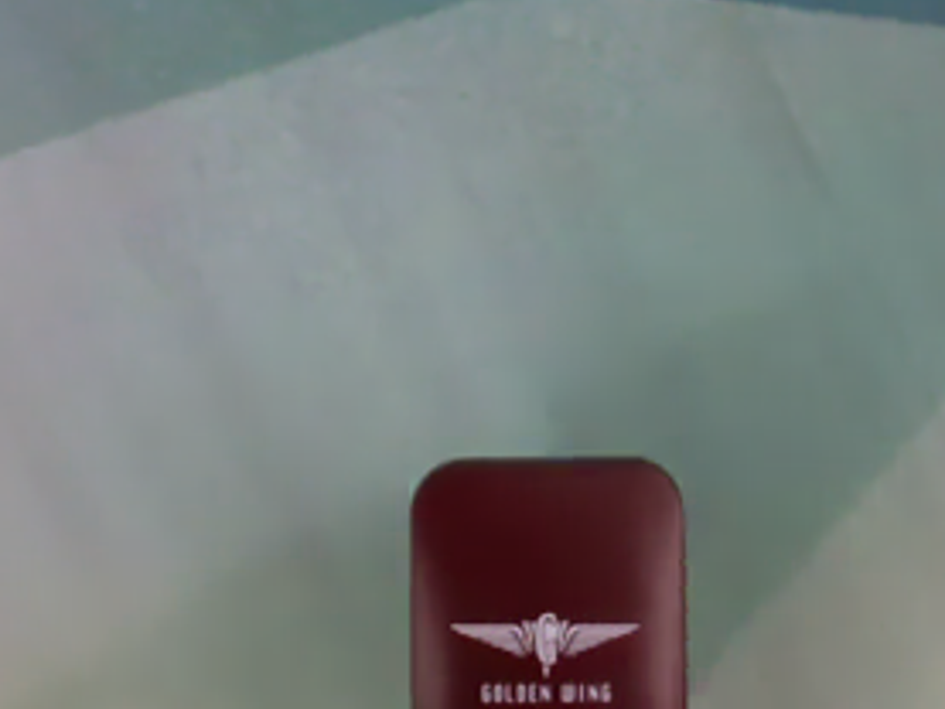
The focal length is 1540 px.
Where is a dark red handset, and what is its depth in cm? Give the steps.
Position in the image: (550, 666)
Edges: (414, 649), (684, 649)
Size in pixels = 684 - 414 = 270 px
Real size ≈ 3.1 cm
Distance = focal length × real size / size in pixels = 1540 × 3.1 / 270 = 17.7 cm
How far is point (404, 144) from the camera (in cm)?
32.2
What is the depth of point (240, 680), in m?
0.34
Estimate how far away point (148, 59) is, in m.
0.32
